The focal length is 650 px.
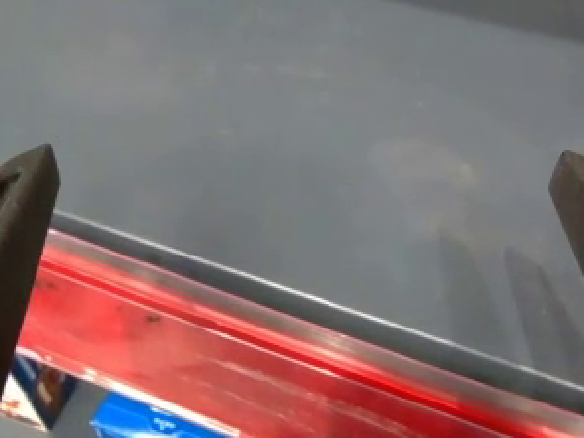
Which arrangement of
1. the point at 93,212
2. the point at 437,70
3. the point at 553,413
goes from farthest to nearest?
the point at 437,70
the point at 93,212
the point at 553,413

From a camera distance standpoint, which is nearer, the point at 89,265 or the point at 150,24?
the point at 89,265

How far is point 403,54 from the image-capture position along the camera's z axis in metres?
0.214

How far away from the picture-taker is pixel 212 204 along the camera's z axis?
0.176 m

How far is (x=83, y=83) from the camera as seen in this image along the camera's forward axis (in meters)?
0.202

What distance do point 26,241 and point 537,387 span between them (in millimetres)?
114

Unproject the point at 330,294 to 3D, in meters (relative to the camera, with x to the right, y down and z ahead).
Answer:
(0.009, 0.019, 0.161)

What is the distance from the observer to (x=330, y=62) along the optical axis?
0.692ft

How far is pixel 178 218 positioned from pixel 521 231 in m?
0.091

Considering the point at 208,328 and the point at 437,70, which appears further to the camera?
the point at 437,70

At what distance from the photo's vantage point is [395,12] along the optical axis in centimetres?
22.8

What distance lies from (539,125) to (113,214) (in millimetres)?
128

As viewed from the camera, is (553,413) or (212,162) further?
(212,162)

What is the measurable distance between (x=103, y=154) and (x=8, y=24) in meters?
0.075

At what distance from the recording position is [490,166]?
18.6 centimetres

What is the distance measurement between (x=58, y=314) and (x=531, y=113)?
15.2 cm

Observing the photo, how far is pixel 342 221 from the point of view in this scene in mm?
174

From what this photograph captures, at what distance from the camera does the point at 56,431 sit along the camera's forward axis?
545 mm

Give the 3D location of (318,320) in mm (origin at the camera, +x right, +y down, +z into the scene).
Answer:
(6, 24, 158)

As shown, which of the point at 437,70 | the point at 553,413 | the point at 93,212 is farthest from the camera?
the point at 437,70

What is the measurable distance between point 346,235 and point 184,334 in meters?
0.049

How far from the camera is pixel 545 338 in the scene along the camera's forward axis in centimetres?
15.5

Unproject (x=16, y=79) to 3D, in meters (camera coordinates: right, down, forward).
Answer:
(-0.089, -0.045, 0.202)
